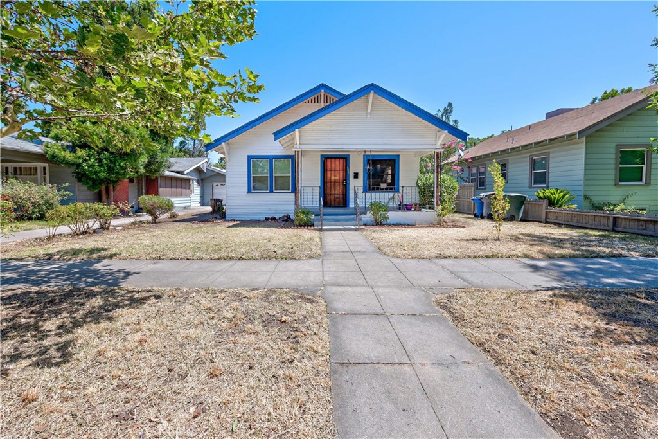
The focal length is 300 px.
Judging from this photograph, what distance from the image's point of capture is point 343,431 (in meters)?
1.90

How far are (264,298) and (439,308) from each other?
2.35 metres

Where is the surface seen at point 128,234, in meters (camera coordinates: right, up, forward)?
(-6.70, -0.51, 9.91)

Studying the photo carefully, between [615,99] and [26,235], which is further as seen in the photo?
[615,99]

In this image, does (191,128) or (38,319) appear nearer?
(38,319)

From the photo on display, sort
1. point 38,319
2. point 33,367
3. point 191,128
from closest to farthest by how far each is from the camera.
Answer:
1. point 33,367
2. point 38,319
3. point 191,128

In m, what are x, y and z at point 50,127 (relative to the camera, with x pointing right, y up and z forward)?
(-4.39, 1.45, 4.68)

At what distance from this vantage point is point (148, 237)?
928 cm

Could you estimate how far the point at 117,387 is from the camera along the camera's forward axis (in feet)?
7.48

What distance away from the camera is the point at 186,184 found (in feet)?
84.3

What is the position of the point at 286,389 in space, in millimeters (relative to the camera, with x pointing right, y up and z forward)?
(-326, -1294, 2264)

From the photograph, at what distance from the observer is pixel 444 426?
1.95 meters

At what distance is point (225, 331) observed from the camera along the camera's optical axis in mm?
3170

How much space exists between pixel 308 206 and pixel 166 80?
10.5 m

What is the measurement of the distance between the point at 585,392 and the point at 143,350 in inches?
146

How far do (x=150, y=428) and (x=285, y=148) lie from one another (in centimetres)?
1314

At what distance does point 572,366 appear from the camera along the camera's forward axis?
2.55 metres

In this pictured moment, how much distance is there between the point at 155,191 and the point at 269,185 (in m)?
10.8

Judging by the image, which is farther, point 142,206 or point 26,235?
point 142,206

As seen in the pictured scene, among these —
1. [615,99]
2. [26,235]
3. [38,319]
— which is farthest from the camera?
[615,99]

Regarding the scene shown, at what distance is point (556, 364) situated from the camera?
259 cm

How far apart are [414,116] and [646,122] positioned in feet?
33.7

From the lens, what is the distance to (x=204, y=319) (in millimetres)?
3459
